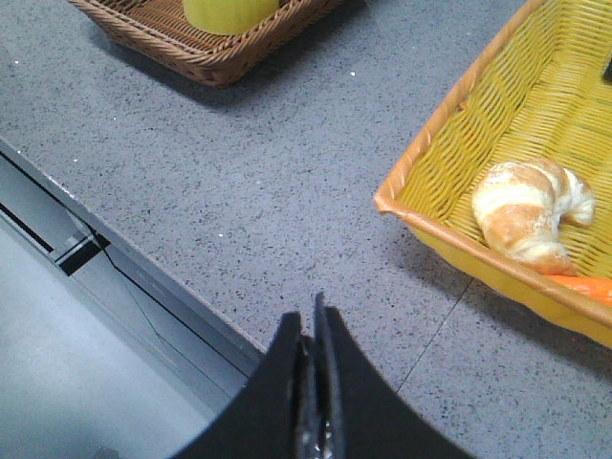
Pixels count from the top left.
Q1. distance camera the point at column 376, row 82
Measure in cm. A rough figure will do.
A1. Estimated at 50 cm.

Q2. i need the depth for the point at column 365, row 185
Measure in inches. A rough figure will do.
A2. Depth: 16 in.

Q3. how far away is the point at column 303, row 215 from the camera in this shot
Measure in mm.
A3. The camera is 392 mm from the point at column 303, row 215.

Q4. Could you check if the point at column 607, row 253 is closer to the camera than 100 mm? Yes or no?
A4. No

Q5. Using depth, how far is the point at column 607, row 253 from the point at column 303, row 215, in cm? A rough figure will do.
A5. That's roughly 23 cm.

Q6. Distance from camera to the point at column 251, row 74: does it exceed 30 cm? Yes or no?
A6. Yes

